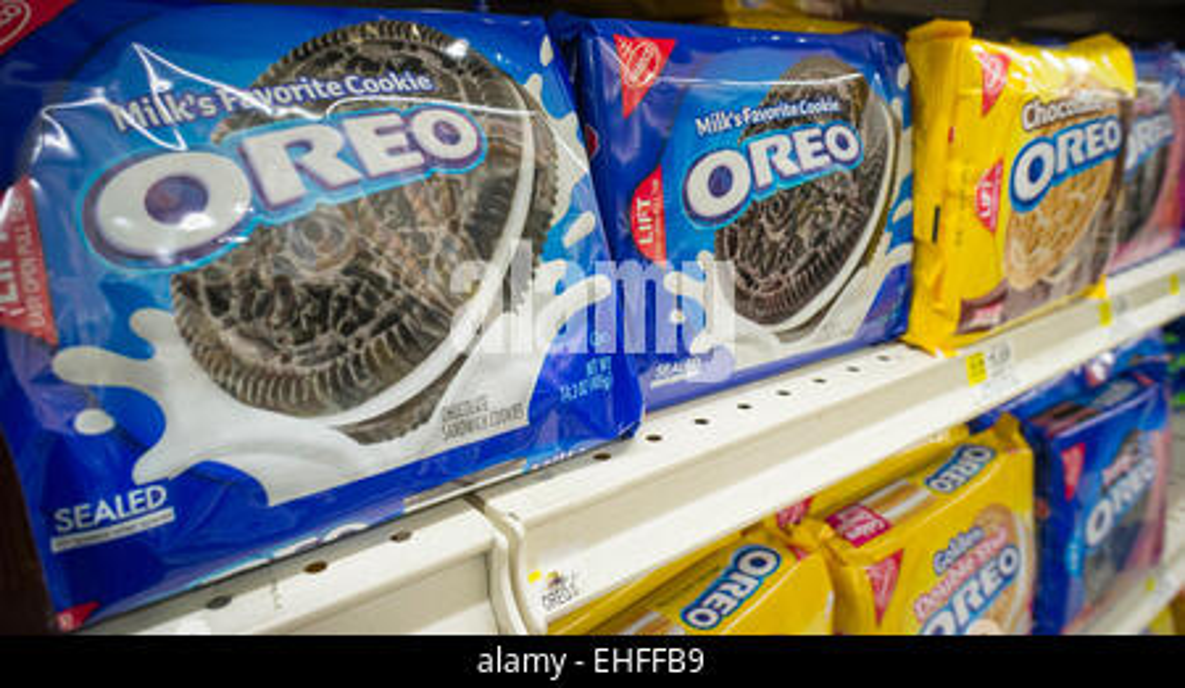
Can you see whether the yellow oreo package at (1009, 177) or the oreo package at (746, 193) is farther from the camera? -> The yellow oreo package.
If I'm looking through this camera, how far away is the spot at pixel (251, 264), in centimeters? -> 21.0cm.
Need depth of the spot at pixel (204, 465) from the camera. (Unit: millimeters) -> 204mm.
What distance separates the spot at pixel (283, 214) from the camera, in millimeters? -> 214mm.
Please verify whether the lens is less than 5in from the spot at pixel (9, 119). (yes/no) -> No.
